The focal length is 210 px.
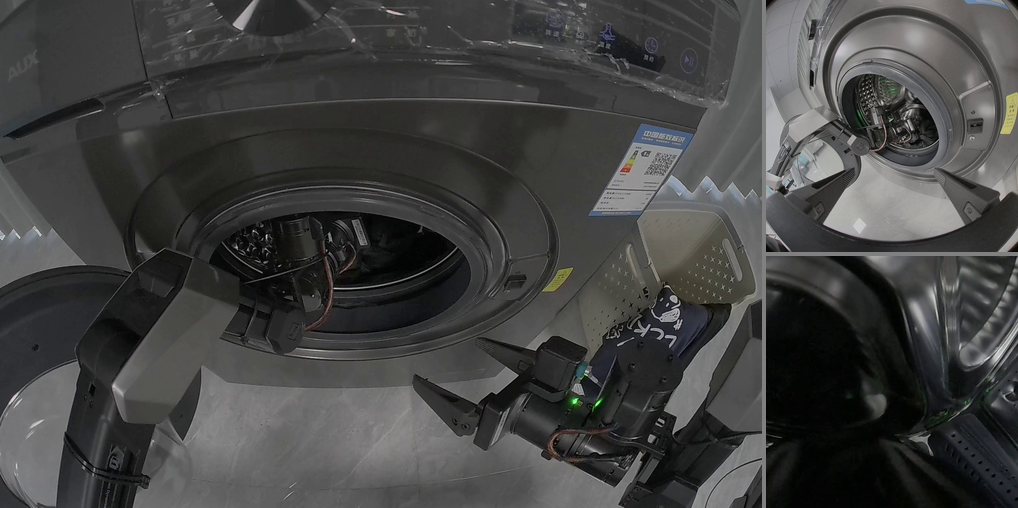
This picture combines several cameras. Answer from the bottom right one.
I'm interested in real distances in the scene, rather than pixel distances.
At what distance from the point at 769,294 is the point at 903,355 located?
0.12m

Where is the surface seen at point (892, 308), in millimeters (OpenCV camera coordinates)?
(2, -53, 150)

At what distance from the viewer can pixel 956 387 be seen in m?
0.26

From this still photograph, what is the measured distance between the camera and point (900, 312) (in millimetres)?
155

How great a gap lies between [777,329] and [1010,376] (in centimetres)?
27.8

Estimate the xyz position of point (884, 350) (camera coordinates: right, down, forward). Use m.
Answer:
(-0.005, -0.026, 0.180)

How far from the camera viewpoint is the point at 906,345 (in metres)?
0.18

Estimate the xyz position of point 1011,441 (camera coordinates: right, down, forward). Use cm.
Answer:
(13.9, 7.2, 24.4)

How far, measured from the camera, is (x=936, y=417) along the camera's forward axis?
27.5cm

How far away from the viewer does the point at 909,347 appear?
0.18 m

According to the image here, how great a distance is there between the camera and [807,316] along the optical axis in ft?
0.47

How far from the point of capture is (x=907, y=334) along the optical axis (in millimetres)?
172

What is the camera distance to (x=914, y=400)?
0.796 ft

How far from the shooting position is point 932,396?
247 millimetres
